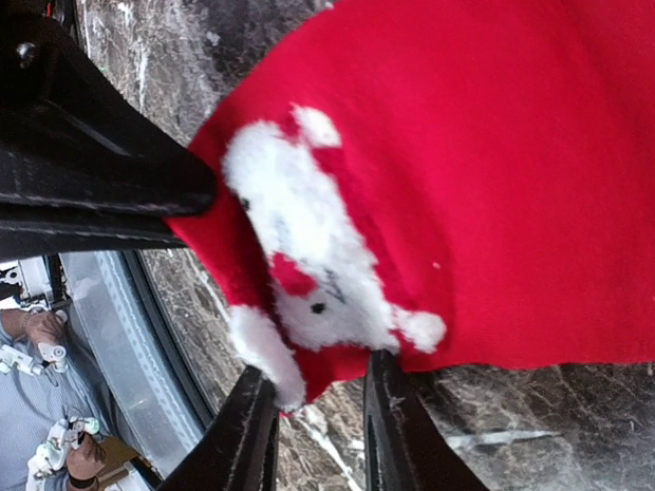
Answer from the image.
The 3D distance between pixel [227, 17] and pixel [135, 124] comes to five centimetres.
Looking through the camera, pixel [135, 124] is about seven centimetres away.
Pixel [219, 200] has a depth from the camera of eight centimetres.
